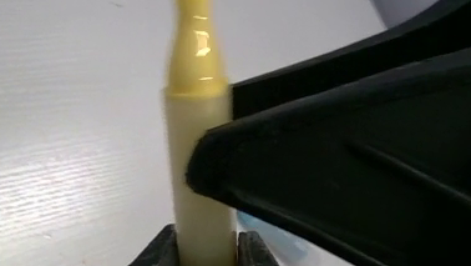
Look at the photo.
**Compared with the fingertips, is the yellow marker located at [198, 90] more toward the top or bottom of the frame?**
top

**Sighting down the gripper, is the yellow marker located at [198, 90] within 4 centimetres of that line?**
no

